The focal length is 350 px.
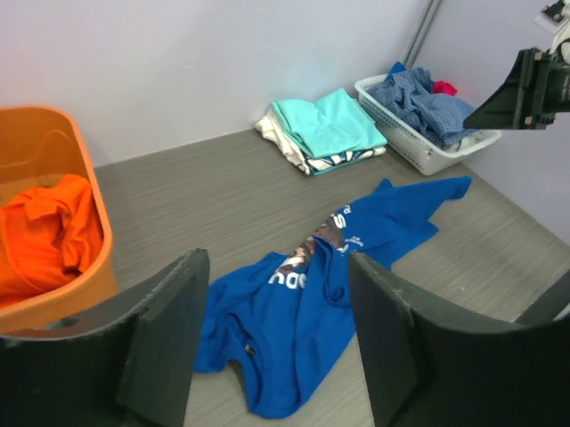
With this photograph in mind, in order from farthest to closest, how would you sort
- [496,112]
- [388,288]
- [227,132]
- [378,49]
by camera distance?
1. [378,49]
2. [227,132]
3. [496,112]
4. [388,288]

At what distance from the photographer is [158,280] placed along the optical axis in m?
0.103

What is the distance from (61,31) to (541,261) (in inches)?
39.70

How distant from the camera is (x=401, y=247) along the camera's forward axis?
69.7cm

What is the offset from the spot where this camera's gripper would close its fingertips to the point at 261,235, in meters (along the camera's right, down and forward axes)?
(-0.044, 0.020, 0.529)

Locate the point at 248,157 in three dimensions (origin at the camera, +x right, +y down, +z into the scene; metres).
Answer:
(-0.089, -0.137, 0.821)

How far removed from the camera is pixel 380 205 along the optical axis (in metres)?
0.720

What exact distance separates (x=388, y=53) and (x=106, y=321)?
1.047 meters

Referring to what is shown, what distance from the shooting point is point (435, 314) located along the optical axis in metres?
0.078

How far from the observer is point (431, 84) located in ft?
3.279

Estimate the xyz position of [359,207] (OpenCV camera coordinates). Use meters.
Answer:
(0.147, -0.015, 0.701)

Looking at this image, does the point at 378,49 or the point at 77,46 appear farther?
the point at 378,49

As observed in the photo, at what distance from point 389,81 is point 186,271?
98.9 centimetres

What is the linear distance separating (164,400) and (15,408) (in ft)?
0.172

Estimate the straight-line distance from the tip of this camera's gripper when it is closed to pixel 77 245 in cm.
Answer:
41.7

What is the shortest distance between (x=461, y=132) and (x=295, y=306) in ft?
1.911

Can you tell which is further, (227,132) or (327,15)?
(227,132)

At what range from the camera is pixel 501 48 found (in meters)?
0.865

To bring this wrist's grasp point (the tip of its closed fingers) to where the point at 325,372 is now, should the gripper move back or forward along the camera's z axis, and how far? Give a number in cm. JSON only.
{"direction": "forward", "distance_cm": 36.5}

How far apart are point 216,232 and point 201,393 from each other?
0.283 m

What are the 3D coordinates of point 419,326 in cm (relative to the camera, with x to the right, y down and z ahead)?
(2.8, 2.3, 7.3)

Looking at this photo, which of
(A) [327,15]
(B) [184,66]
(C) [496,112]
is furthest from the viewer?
(A) [327,15]

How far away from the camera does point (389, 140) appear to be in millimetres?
936

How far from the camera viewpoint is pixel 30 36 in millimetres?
520

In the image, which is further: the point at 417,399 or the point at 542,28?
the point at 542,28

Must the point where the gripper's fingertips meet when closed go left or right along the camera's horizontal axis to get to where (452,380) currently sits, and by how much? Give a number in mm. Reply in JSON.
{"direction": "right", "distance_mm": 32}

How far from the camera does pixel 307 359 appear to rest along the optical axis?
52.3 centimetres
